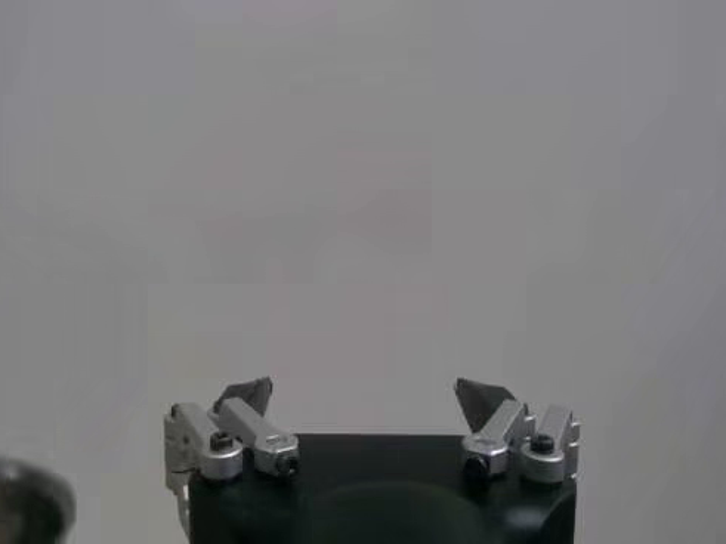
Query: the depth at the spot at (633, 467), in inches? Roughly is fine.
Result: 19 inches
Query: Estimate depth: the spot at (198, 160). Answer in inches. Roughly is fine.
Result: 23 inches
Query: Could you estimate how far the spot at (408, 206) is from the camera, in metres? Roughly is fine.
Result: 0.51 metres
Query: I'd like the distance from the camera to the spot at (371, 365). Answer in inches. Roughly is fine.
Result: 20 inches
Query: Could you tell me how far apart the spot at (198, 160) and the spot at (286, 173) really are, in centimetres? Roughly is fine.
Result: 11 centimetres
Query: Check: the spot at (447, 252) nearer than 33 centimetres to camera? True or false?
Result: false
